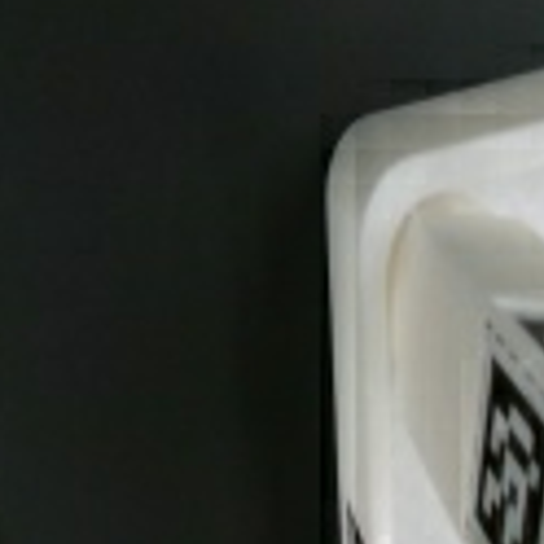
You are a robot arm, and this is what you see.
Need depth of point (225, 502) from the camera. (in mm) 213 mm
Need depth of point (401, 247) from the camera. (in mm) 175 mm
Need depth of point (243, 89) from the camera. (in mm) 192 mm
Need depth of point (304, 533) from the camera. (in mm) 220 mm
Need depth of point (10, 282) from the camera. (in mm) 189 mm
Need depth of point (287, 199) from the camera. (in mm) 199 mm
